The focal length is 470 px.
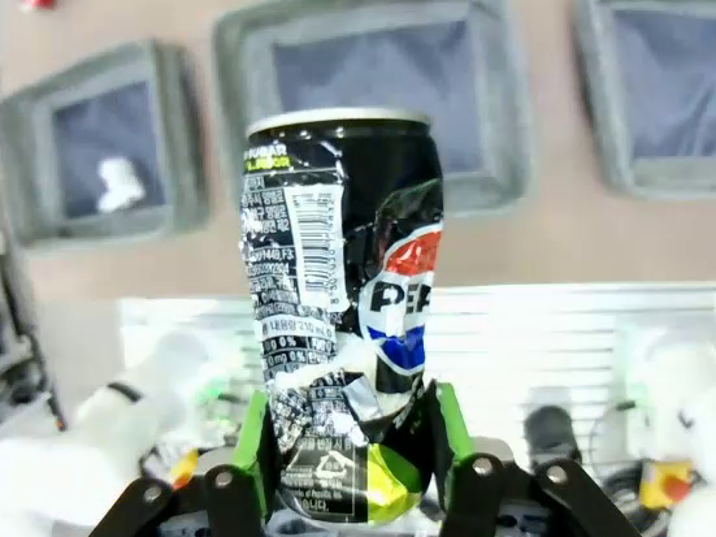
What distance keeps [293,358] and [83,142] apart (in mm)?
591

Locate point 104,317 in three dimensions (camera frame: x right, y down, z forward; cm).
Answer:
(-105.0, 19.7, 177.3)

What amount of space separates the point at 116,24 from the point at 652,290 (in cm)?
82.3

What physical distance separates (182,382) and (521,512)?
67.6 centimetres

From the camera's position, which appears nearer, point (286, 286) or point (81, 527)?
point (286, 286)

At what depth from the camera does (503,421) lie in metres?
0.700

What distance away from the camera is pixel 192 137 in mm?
506

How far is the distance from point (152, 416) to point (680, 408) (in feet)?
2.337

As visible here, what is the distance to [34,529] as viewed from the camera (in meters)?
0.380

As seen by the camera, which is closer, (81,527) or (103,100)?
(81,527)

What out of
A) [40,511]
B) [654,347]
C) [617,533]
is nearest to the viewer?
[617,533]

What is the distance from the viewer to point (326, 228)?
0.109 m

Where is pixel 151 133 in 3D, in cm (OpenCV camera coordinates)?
(-25.1, -16.8, 52.9)

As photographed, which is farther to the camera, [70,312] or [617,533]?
[70,312]

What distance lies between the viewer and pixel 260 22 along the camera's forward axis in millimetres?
435

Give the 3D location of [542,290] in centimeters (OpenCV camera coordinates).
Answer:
(26.0, 2.9, 63.5)

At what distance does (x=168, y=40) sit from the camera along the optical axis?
0.499 m

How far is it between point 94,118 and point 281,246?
0.573 meters

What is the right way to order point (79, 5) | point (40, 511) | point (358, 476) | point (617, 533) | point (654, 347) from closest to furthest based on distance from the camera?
point (617, 533), point (358, 476), point (40, 511), point (79, 5), point (654, 347)

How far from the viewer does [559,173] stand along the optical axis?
0.456 meters

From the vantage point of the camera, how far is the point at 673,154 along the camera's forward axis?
413mm

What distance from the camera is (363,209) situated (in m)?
0.108

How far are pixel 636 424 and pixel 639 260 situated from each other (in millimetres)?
317
